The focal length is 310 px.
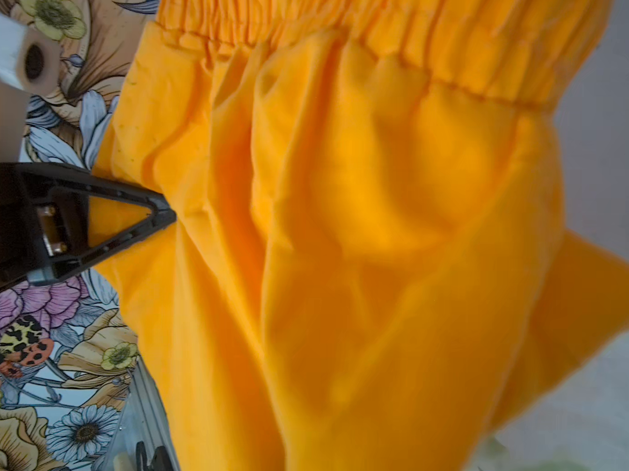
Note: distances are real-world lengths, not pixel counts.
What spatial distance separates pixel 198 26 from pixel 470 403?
0.659ft

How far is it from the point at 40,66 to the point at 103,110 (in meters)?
0.36

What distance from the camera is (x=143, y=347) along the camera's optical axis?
0.21 m

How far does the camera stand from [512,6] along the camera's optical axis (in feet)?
0.21

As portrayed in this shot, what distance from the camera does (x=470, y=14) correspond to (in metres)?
0.07

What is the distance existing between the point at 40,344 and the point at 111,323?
0.332 ft

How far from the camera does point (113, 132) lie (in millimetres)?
203

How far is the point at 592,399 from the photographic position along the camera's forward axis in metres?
0.15

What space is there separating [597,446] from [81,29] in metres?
0.69

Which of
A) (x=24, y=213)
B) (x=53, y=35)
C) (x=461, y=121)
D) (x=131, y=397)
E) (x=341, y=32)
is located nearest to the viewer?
(x=461, y=121)

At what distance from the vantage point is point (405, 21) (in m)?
0.07

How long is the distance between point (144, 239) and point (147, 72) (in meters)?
0.10

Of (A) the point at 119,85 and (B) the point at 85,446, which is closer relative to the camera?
(A) the point at 119,85

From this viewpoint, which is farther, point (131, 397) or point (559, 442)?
point (131, 397)

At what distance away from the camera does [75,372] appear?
22.65 inches

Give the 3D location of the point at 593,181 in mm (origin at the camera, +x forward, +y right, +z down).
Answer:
(175, 165, -30)

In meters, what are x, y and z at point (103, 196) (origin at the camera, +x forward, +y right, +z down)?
(0.194, -0.129, -0.022)

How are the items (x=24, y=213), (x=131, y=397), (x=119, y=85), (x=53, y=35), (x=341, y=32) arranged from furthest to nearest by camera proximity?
(x=131, y=397)
(x=119, y=85)
(x=53, y=35)
(x=24, y=213)
(x=341, y=32)

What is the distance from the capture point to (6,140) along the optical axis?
188 millimetres

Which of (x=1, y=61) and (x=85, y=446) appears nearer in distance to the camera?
(x=1, y=61)

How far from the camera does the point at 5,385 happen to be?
1.700 ft

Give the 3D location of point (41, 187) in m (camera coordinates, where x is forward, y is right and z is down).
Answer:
(0.185, -0.157, -0.026)

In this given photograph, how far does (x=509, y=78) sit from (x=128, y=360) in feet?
2.47
